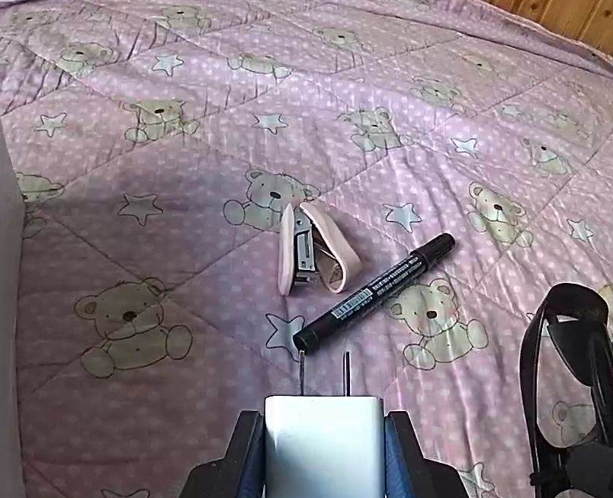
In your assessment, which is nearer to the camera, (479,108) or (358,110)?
(358,110)

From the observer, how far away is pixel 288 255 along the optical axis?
0.263 metres

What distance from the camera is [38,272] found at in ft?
0.831

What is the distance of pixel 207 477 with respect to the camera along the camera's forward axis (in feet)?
0.293

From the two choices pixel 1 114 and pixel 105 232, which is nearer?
pixel 105 232

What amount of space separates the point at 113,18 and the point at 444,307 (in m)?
0.444

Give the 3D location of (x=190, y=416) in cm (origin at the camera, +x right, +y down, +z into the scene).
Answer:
(-5.8, 8.2, 21.8)

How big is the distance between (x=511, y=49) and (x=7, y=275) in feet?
2.215

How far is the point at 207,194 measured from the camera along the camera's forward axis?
1.026 ft

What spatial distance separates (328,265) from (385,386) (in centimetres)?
8.1

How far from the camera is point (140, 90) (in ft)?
1.230

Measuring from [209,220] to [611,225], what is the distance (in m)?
0.365

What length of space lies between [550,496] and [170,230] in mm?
257

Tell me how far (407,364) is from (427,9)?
51.8cm

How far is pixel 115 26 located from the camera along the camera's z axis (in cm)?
42.7

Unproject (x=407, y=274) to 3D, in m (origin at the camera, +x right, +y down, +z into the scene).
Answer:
(0.063, 0.015, 0.287)

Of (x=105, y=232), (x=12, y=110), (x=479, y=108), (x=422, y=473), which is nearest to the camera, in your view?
(x=422, y=473)

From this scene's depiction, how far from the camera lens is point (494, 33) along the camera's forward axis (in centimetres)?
59.1

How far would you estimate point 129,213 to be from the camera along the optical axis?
0.953 feet

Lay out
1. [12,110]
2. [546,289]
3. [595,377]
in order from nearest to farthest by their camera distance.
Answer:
[595,377] < [546,289] < [12,110]

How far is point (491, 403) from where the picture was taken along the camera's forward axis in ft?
0.818

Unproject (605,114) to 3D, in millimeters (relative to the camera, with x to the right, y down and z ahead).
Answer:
(423, -206, 554)
